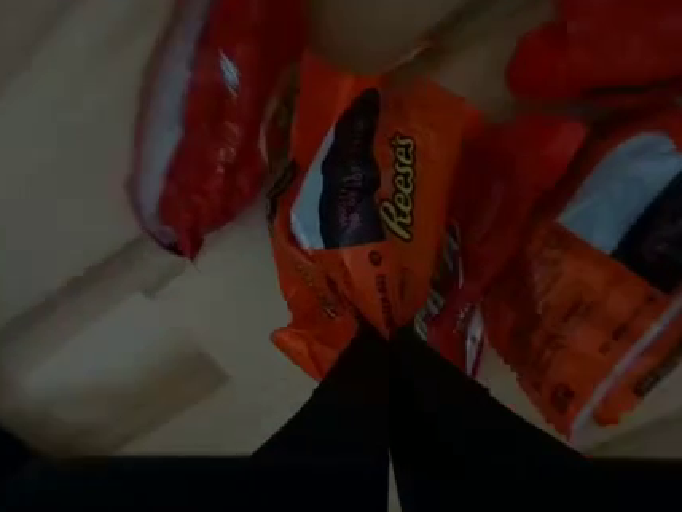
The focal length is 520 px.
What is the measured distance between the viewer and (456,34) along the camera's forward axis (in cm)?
12.3

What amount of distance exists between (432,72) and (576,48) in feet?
0.112

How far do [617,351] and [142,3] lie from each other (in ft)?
0.456

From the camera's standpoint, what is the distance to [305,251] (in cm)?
10.5

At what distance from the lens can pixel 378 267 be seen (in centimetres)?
10.0

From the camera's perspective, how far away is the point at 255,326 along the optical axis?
0.169m

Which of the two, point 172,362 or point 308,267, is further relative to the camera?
point 172,362

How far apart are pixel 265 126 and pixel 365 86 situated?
0.093ft

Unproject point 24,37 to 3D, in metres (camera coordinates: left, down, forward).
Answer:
(0.082, -0.057, 0.133)

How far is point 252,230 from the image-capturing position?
6.00 inches

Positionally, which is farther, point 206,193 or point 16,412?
point 16,412

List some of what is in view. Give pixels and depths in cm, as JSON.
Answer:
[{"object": "red wrapper", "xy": [211, 114], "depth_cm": 11.8}]

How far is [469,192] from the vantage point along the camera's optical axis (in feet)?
0.395

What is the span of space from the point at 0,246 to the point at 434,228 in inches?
5.51

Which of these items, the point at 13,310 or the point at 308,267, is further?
the point at 13,310

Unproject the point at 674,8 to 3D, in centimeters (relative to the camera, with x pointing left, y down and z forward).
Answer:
(-6.5, -4.8, 10.0)

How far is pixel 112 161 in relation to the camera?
0.482 feet

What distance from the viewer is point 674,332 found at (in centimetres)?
10.9
